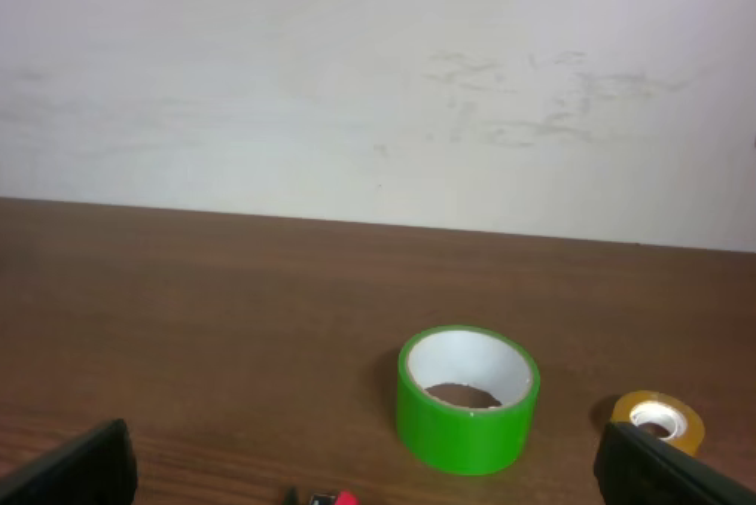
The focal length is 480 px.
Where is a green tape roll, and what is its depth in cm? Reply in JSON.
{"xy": [468, 440], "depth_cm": 28.1}
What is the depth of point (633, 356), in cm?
40.0
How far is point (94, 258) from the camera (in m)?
0.542
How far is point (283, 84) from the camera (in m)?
0.580
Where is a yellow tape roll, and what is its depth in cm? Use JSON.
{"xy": [652, 410], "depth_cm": 32.4}
